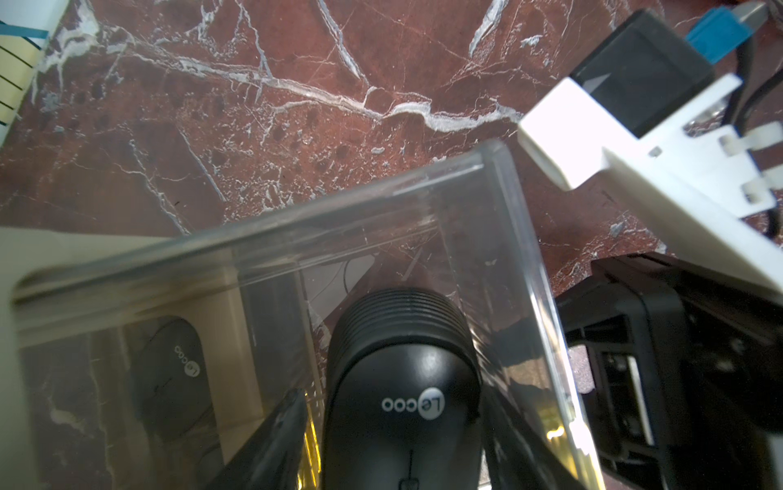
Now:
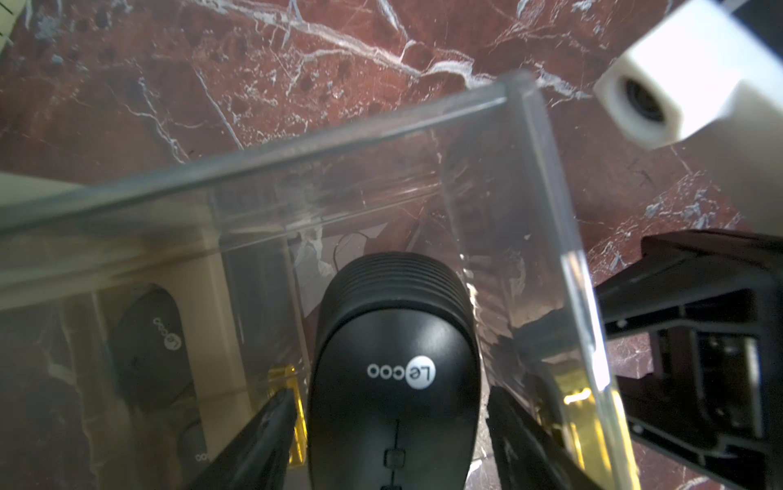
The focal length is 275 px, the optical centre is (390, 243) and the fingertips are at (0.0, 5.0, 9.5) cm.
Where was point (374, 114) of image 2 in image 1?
[341, 156]
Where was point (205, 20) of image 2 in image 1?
[186, 84]
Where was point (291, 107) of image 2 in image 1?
[265, 155]
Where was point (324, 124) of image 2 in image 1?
[296, 168]
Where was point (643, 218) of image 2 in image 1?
[608, 237]
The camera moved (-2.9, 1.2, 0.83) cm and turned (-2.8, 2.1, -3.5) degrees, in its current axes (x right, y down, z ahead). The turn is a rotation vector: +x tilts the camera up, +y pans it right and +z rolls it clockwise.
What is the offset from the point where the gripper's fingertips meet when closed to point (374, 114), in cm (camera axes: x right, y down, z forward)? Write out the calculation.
Match in image 1: (341, 156)
Lens distortion: small
Without the rotation = (341, 156) rotated by (2.8, -2.1, 3.5) degrees = (336, 137)
Shift in x = 336 - 374 = -38 px
Pixels from centre = 336 - 390 = -54 px
Depth = (focal length * move right - pixels from centre * move ahead) / shift = (275 * (-2.9) - (-54) * 0.83) / (-38) = (-797.5 - (-44.82)) / (-38) = -752.68 / (-38) = 19.8 cm
Right of the camera ≈ -1.2 cm
Down from the camera ≈ -8.7 cm
From the fingertips = (right, down, depth) - fingertips = (-1.2, -8.7, 19.8) - (0.0, 5.0, 9.5) = (-1.2, -13.7, 10.3) cm
Between the fingers? no
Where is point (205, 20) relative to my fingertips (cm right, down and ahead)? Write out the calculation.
Match in image 1: (186, 84)
Lens distortion: small
Without the rotation = (186, 84) rotated by (2.8, -2.1, 3.5) degrees = (174, 47)
Shift in x = 174 - 205 = -31 px
Pixels from centre = 174 - 390 = -216 px
Depth = (focal length * move right - pixels from centre * move ahead) / shift = (275 * (-2.9) - (-216) * 0.83) / (-31) = (-797.5 - (-179.28)) / (-31) = -618.22 / (-31) = 19.9 cm
Right of the camera ≈ -13.5 cm
Down from the camera ≈ -15.2 cm
From the fingertips = (right, down, depth) - fingertips = (-13.5, -15.2, 19.9) - (0.0, 5.0, 9.5) = (-13.5, -20.2, 10.4) cm
Between the fingers? no
